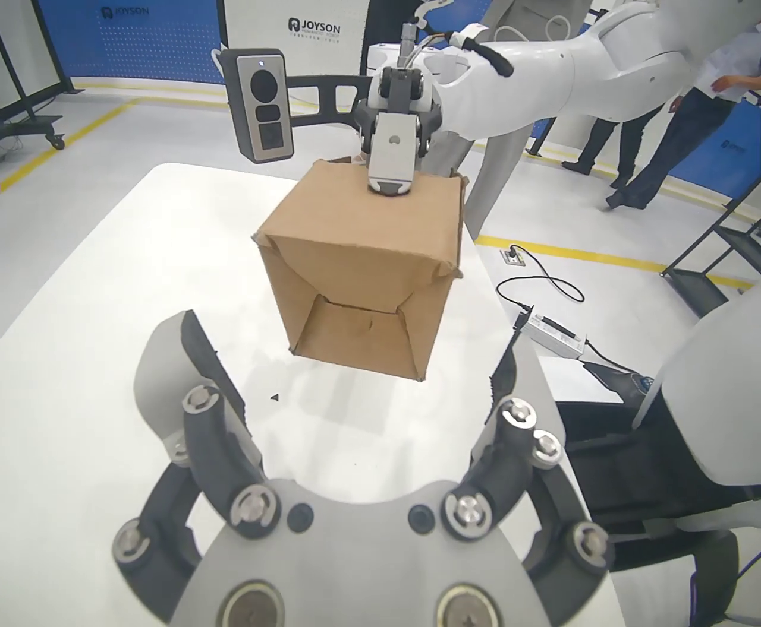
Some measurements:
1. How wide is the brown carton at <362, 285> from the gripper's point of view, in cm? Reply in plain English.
Measured across, the brown carton at <362, 285> comes to 7.9 centimeters.
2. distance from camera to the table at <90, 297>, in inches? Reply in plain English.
The table at <90, 297> lies at roughly 12.1 inches from the camera.
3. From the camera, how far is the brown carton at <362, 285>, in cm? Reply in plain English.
From the lens, the brown carton at <362, 285> is about 12.7 centimeters away.
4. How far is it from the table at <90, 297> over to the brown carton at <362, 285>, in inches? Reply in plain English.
The Euclidean distance from the table at <90, 297> to the brown carton at <362, 285> measures 14.1 inches.
